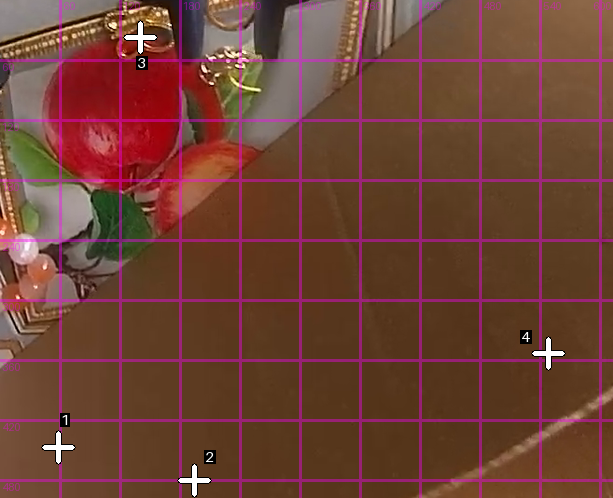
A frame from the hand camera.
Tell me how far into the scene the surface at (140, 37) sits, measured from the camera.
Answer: I'd estimate 139 mm.
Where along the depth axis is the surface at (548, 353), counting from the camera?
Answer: 78 mm or so.
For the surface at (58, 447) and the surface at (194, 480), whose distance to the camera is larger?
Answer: The surface at (58, 447) is deeper.
